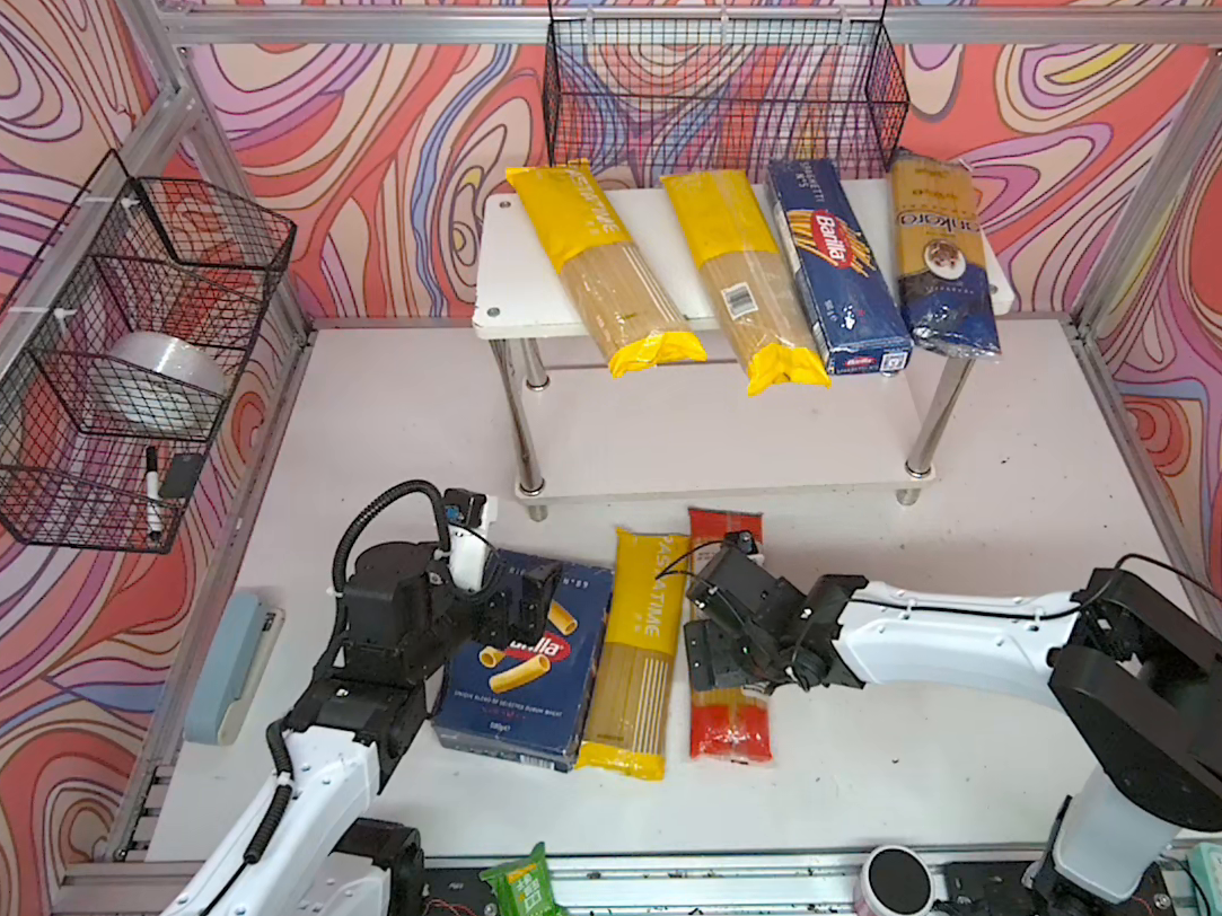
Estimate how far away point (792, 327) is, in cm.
70.4
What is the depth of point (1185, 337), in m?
1.069
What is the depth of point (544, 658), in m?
0.830
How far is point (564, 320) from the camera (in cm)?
75.2
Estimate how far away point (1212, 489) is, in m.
1.017
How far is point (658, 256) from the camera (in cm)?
80.9
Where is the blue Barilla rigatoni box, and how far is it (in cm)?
(529, 702), 80.8 cm
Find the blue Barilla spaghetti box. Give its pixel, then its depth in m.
(863, 335), 0.693 m
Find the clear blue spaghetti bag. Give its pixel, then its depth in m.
(942, 271), 0.755 m
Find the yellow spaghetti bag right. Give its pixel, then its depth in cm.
(754, 297), 72.4 cm
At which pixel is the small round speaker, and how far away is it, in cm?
(895, 883), 71.8 cm
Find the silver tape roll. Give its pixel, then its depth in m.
(155, 382), 0.706 m
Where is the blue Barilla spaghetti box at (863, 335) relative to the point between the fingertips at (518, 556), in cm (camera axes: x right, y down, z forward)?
31.5, -21.4, -15.2
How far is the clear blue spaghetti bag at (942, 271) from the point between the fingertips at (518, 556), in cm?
49.7
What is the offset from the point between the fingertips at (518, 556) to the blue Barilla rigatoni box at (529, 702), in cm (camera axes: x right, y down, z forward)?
1.7, 13.5, -3.7
